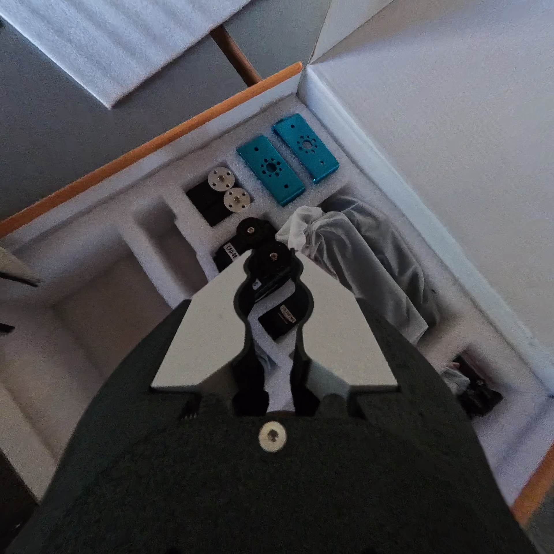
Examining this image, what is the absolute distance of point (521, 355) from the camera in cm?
17.8

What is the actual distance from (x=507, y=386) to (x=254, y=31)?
444 millimetres

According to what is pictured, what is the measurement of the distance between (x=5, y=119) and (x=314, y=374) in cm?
36.2

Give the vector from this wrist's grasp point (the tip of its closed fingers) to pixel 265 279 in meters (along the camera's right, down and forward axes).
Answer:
(-0.007, 0.017, 0.001)

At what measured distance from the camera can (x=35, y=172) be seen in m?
0.221

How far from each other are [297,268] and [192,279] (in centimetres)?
13.1

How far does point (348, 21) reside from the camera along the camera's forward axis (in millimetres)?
173

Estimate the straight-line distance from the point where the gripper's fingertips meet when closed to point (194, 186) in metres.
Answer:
0.084

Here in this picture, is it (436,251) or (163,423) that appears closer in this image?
(163,423)

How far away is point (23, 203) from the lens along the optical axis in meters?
0.215

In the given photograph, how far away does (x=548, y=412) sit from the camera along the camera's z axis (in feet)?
0.571

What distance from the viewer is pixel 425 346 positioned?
0.179 m

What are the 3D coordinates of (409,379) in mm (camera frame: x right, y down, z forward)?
(37, 29, 65)

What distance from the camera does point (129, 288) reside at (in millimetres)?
216

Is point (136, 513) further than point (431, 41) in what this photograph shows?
No

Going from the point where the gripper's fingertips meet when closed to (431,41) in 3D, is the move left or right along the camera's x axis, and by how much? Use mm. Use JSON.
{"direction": "right", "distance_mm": 120}

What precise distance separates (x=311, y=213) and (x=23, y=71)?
1.078 feet

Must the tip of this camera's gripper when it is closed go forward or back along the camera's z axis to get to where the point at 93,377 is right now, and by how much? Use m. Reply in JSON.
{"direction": "forward", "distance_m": 0.038}

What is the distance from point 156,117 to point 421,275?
0.301 m

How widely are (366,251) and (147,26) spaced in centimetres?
34.3

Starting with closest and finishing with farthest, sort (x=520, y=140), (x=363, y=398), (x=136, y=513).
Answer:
(x=136, y=513) → (x=363, y=398) → (x=520, y=140)

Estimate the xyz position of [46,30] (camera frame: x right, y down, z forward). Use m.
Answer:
(-0.238, -0.255, 0.240)

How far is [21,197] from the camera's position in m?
0.216

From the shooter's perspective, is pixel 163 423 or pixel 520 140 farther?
pixel 520 140

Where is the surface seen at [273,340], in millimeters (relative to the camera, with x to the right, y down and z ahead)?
(-3, 44, 163)

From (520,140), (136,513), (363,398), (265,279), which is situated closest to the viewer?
(136,513)

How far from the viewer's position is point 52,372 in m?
0.154
